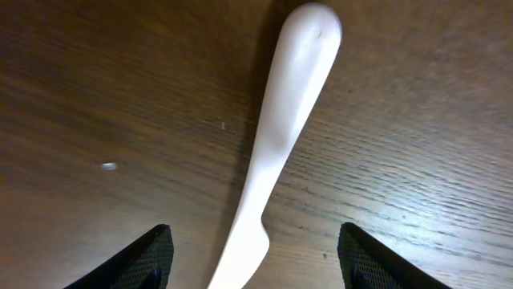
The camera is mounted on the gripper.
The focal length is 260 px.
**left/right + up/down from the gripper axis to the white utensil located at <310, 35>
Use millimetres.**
Right 20 mm and up 67 mm

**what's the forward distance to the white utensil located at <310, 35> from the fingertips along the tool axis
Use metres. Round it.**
0.03 m

